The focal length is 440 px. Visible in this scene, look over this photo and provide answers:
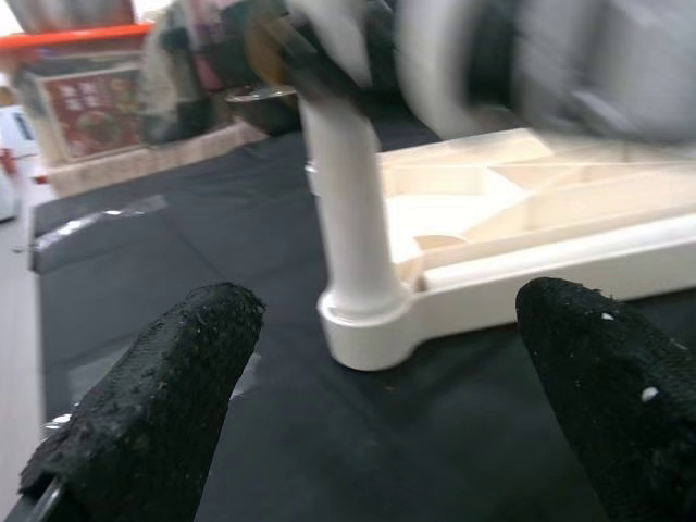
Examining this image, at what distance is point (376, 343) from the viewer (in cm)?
23.6

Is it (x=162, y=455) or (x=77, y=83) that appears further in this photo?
(x=77, y=83)

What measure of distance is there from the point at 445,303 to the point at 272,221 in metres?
0.276

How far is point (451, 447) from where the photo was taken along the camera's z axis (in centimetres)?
19.6

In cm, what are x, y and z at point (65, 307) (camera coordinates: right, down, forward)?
(-23.8, 3.8, 36.7)

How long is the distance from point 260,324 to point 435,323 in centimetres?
16.9

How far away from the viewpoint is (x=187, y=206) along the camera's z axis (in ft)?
1.867

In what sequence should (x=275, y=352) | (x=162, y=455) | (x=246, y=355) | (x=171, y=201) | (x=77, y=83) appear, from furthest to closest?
(x=77, y=83) → (x=171, y=201) → (x=275, y=352) → (x=246, y=355) → (x=162, y=455)

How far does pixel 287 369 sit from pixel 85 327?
18.0 centimetres

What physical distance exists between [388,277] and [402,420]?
0.233 feet

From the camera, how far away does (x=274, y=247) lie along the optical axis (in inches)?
16.53

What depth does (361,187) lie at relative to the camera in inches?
8.18

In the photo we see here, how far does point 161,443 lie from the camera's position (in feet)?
0.200

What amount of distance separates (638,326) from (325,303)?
0.186 meters

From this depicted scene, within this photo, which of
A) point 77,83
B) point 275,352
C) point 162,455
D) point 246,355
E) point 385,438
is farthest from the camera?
point 77,83

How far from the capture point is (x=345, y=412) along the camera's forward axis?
223 millimetres

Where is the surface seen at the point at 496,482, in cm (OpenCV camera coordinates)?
(5.9, 8.9, 17.9)

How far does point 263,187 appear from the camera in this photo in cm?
59.8

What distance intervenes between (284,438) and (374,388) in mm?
53

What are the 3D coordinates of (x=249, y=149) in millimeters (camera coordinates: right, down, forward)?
(-189, -207, 820)

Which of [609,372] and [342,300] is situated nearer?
[609,372]

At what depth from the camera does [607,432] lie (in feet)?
0.226

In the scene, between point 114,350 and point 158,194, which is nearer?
point 114,350
